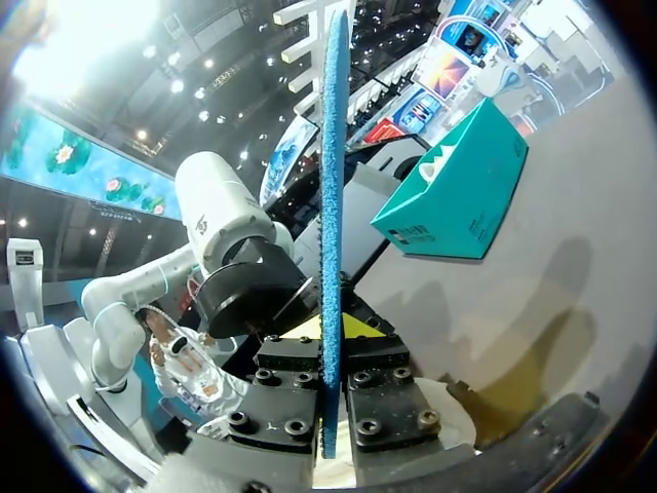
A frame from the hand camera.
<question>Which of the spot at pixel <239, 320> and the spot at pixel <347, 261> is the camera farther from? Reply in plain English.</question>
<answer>I'd go with the spot at pixel <347, 261>.</answer>
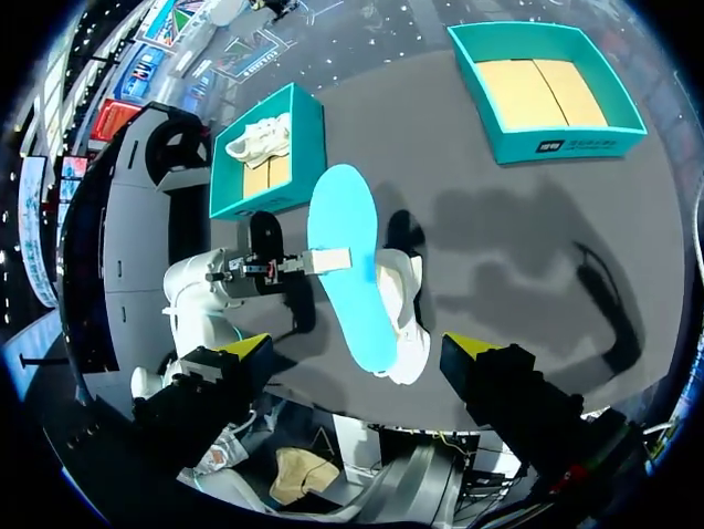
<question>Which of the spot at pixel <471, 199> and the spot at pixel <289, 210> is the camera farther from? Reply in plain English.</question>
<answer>I'd go with the spot at pixel <289, 210>.</answer>
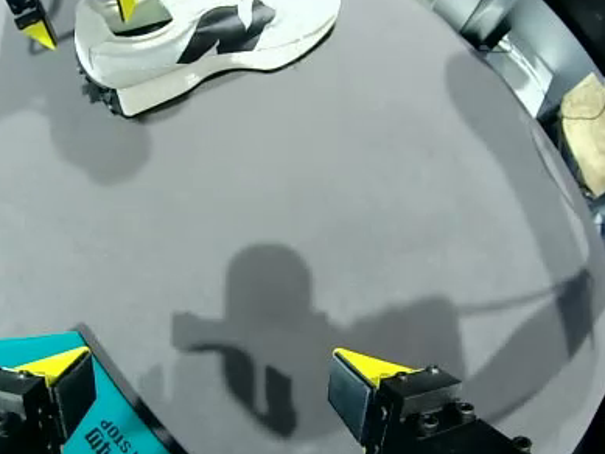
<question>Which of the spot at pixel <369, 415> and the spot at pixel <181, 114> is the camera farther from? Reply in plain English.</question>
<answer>I'd go with the spot at pixel <181, 114>.</answer>
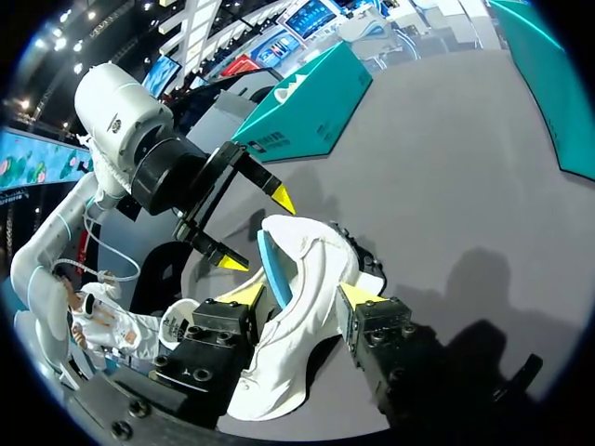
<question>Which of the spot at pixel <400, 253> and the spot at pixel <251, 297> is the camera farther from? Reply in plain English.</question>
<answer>I'd go with the spot at pixel <400, 253>.</answer>
